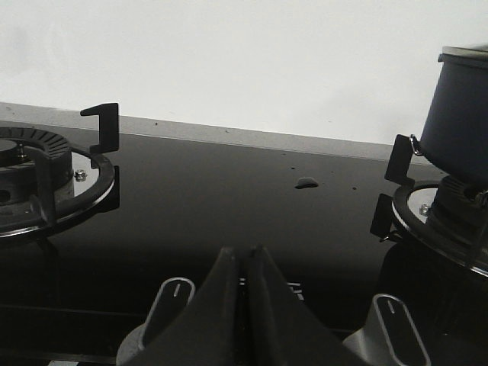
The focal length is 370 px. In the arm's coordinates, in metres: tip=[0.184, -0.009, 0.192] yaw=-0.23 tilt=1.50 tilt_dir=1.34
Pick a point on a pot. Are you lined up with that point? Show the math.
Pot: pixel (460, 113)
Going straight down, the gripper lands: below the image
Offset right in the image: about 0.159 m
Offset up in the image: about 0.176 m
Image right, in the arm's axes = (cos(yaw), sin(yaw)) = (cos(-0.23), sin(-0.23)) = (0.974, -0.228)
Image up, in the arm's axes = (-sin(yaw), cos(yaw)) = (0.228, 0.974)
Move = offset right * image right + offset up * image up = 0.159 * (0.974, -0.228) + 0.176 * (0.228, 0.974) = (0.195, 0.135) m
Target = tip + move = (0.184, -0.009) + (0.195, 0.135) = (0.379, 0.126) m
Length of the move = sqrt(0.195^2 + 0.135^2) = 0.237 m
Lined up (within 0.02 m)? 0.237 >= 0.02, so no
